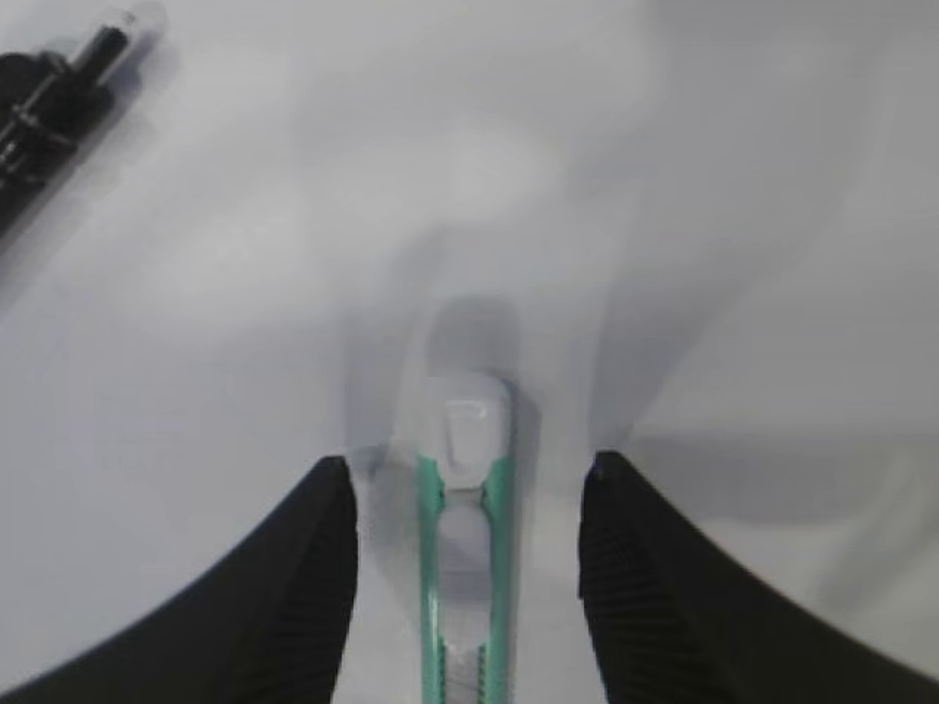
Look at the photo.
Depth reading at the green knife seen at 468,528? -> 12 centimeters
